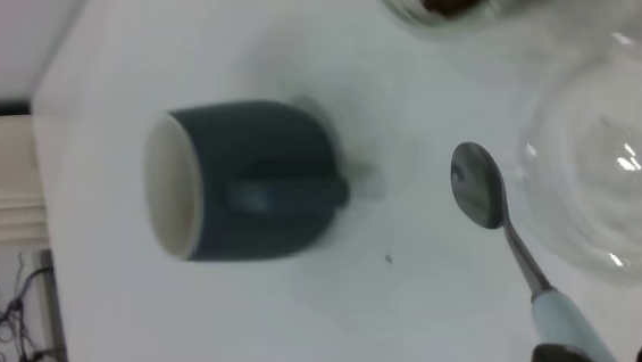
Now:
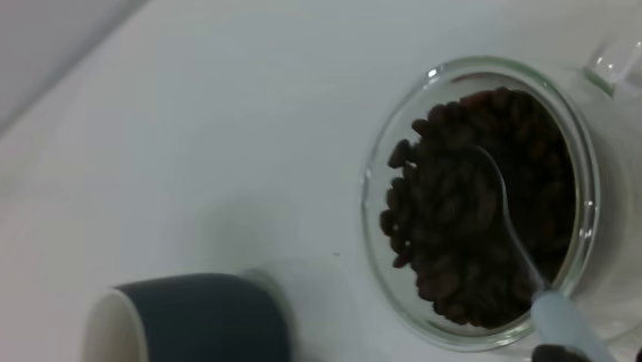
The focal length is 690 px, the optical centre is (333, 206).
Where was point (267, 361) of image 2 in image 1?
[313, 168]
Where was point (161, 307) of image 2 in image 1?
[205, 124]
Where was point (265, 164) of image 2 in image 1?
out of view
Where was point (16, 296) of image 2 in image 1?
[97, 198]
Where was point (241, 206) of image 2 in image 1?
[275, 41]
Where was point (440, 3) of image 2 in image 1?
out of view
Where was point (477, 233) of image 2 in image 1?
out of view
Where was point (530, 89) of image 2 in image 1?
out of view
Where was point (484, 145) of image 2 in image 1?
out of view
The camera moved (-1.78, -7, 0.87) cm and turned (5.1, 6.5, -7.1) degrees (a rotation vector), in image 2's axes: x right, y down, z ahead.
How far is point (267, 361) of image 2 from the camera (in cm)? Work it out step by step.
Same point in image 1: (313, 168)
Lens distortion: small
Corrected for the turn = (313, 168) rotated by (-5.1, -6.5, 7.1) degrees = (235, 222)
Shift in y = 222 - 361 = -139 px
Pixels from centre = 222 - 206 = 16 px
Depth = (focal length × move down - pixels from centre × move ahead) / shift = (690 × (-7) - 16 × 0.87) / (-139) = (-4830 - 13.92) / (-139) = -4843.92 / (-139) = 34.8 cm
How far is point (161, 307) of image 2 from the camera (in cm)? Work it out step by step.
Same point in image 1: (205, 124)
Lens distortion: small
Corrected for the turn = (205, 124) rotated by (-5.1, -6.5, 7.1) degrees = (131, 164)
Shift in y = 164 - 307 = -143 px
Pixels from centre = 164 - 206 = -42 px
Depth = (focal length × move down - pixels from centre × move ahead) / shift = (690 × (-7) - (-42) × 0.87) / (-143) = (-4830 - (-36.54)) / (-143) = -4793.46 / (-143) = 33.5 cm
